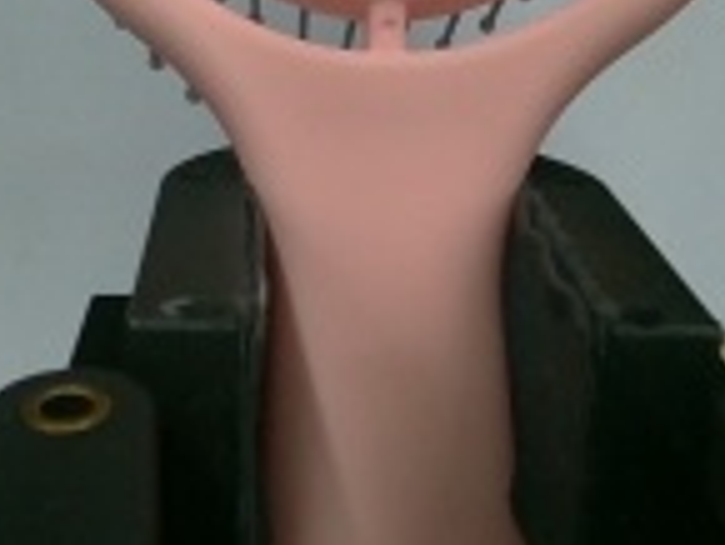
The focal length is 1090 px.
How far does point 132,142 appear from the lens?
0.331 meters

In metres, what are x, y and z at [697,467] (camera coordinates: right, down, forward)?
(0.022, 0.012, 0.075)

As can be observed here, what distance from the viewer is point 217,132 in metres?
0.341

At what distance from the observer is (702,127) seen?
1.304 ft

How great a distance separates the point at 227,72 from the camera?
8.6cm

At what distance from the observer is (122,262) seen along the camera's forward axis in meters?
0.314

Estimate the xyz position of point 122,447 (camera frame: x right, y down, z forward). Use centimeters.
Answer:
(-1.4, 1.0, 6.5)

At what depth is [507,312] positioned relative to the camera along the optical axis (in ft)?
0.291

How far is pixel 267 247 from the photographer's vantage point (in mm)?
88

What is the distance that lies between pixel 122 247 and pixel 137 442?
0.257 metres

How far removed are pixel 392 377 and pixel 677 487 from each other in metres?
0.022

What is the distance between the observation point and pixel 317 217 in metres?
0.087

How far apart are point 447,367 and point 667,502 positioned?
0.064 feet

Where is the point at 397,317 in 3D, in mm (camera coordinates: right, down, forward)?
(3, 3, 87)

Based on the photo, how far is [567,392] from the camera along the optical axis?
7.7 cm

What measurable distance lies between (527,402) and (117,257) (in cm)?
24.5

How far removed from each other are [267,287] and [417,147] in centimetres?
1.6
